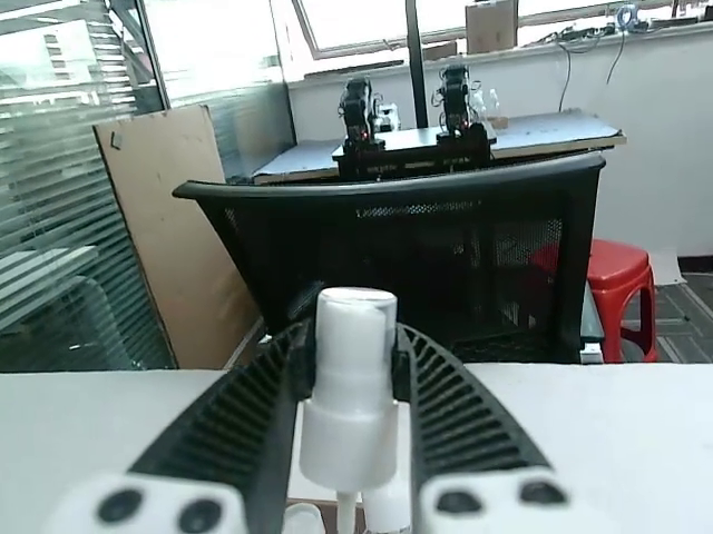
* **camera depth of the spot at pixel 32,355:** 0.85 metres
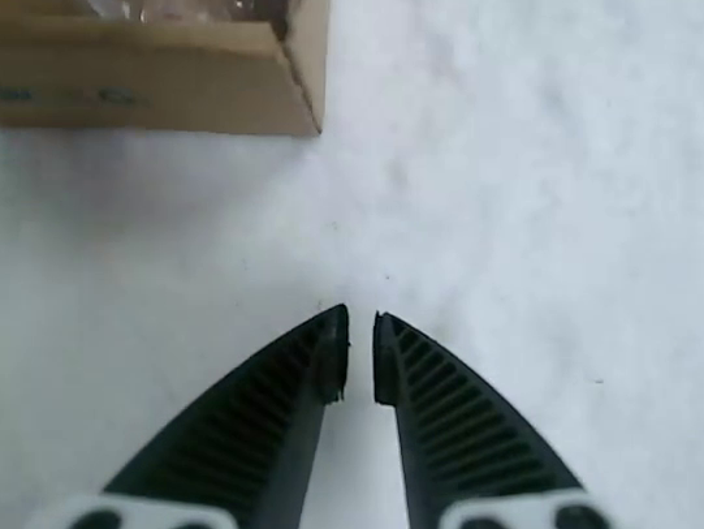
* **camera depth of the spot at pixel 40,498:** 0.14 metres
